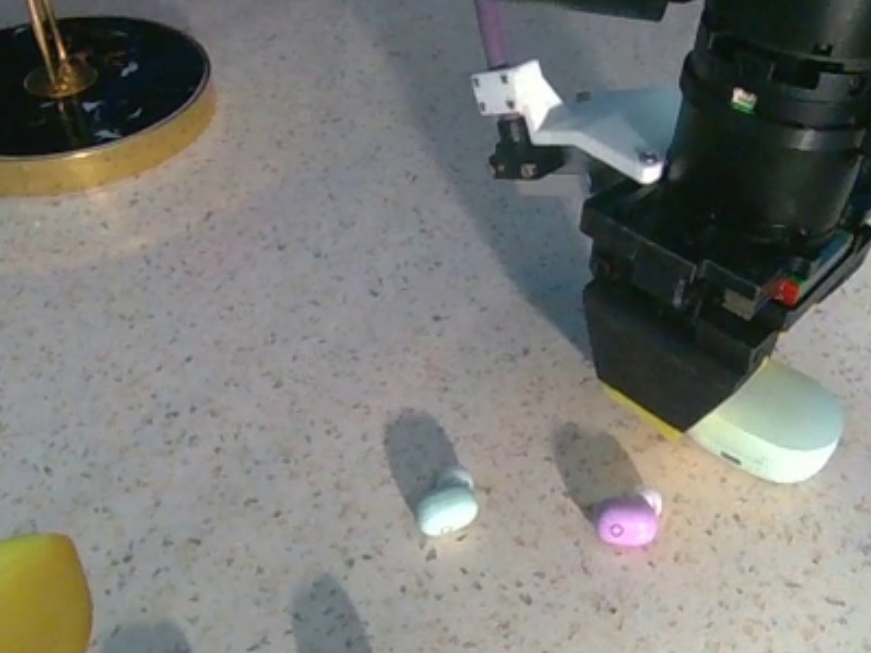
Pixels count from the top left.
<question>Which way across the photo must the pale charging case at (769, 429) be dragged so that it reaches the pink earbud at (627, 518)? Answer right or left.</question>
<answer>Left</answer>
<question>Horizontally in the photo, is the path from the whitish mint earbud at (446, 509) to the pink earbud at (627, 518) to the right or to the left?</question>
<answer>Right</answer>
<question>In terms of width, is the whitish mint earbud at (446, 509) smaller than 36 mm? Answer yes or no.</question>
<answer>Yes</answer>
